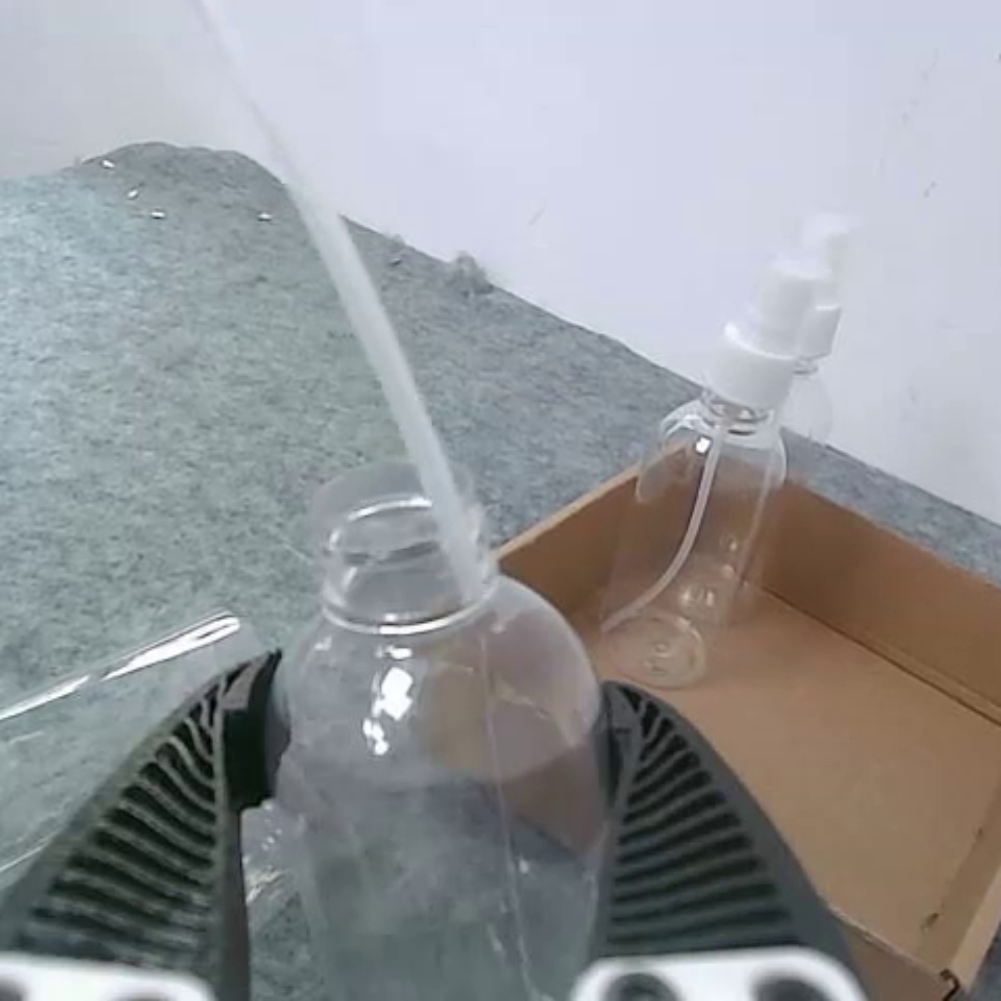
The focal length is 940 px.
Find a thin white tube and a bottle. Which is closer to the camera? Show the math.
Thin white tube: at (330, 234), depth ≈ 59.7 cm
Bottle: at (441, 787), depth ≈ 10.9 cm
Comparison: 10.9 < 59.7
Answer: bottle
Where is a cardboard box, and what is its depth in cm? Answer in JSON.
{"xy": [899, 707], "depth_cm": 32.9}
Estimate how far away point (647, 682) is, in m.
0.32
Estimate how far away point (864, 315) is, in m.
0.44
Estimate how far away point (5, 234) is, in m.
0.56
